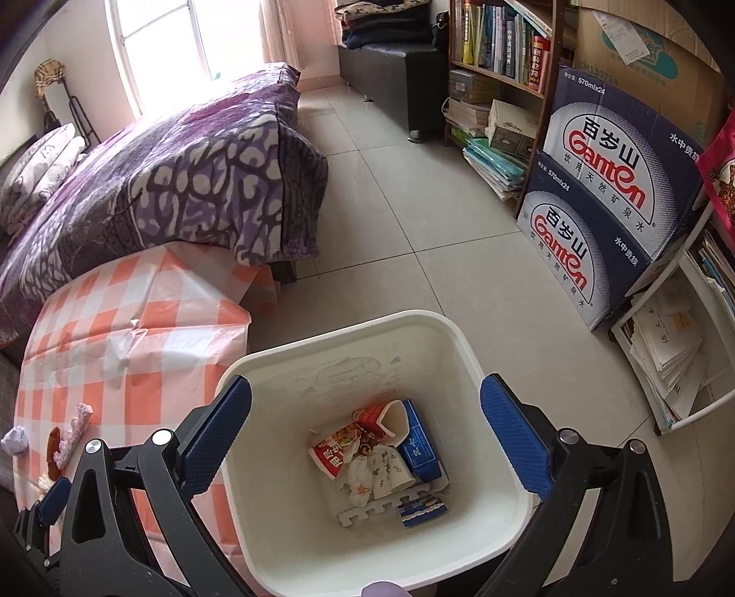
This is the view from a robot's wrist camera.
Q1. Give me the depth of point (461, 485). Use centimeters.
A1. About 28.4 centimetres.

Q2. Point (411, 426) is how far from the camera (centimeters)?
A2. About 38.0 centimetres.

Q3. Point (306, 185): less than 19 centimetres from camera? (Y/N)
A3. N.

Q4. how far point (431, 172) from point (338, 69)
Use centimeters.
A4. Around 171.0 centimetres.

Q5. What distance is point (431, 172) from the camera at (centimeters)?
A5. Maybe 85.9 centimetres.

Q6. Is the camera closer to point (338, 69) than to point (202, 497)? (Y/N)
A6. N.

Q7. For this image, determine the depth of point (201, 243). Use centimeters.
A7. I'd estimate 42.0 centimetres.

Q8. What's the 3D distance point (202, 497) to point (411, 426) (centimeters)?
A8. Just about 29.7 centimetres.

